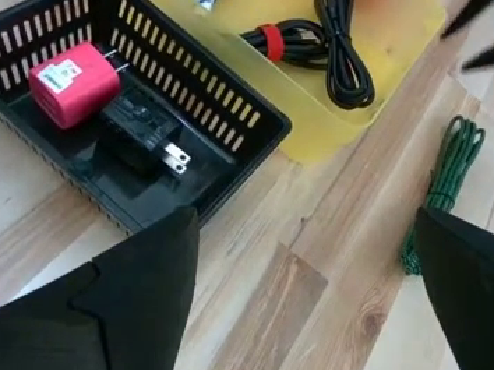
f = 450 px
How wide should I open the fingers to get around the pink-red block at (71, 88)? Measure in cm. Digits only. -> 4.7
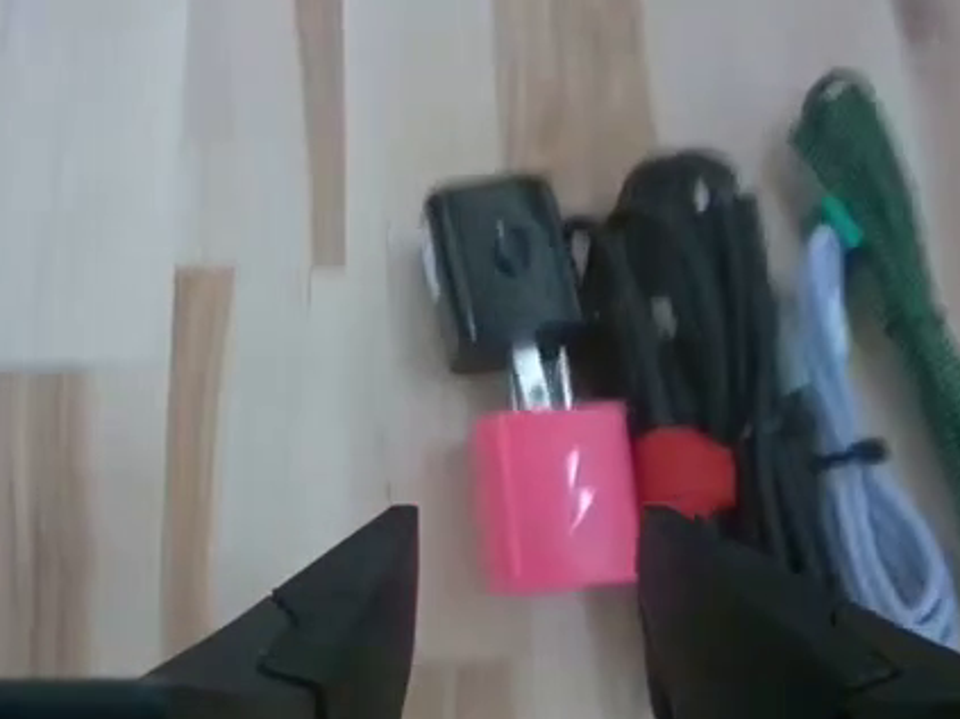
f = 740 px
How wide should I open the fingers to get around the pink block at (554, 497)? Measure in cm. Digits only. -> 3.4
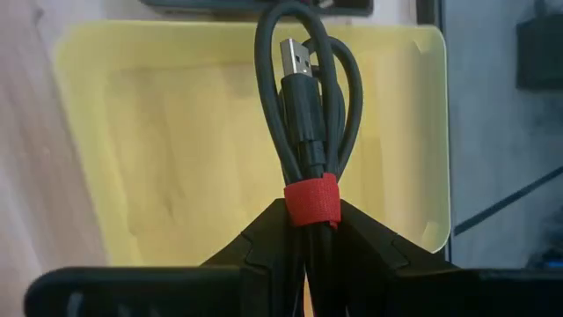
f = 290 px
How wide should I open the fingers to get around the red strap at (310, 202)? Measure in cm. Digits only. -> 1.7
